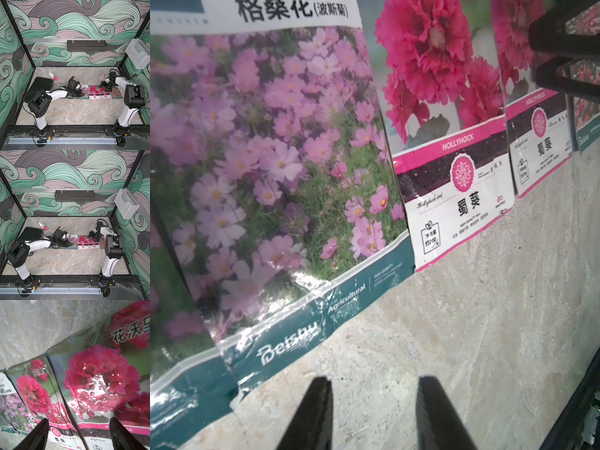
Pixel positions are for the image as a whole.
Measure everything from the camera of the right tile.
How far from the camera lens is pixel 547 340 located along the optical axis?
30.9 centimetres

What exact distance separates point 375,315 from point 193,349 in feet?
0.295

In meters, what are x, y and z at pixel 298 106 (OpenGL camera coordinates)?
(-0.034, 0.049, -0.136)

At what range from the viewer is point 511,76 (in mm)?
239

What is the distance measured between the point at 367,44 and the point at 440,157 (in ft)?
0.250

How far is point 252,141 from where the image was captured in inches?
4.99

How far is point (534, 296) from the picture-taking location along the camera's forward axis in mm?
287

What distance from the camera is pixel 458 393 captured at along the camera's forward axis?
0.229 metres

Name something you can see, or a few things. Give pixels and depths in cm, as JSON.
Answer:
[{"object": "purple-pink packet", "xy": [242, 144], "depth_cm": 12.4}]

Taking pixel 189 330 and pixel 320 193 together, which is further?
pixel 320 193

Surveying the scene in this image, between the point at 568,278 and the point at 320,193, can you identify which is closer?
the point at 320,193

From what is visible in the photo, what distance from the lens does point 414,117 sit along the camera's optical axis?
181 millimetres

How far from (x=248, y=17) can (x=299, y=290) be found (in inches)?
4.30

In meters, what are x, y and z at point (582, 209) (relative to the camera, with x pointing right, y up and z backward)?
(0.224, 0.017, -0.339)

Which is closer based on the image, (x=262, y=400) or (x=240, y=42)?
(x=240, y=42)

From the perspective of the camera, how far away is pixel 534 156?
27.0cm

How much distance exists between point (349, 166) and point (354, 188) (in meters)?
0.011

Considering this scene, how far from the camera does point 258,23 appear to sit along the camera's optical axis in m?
0.124
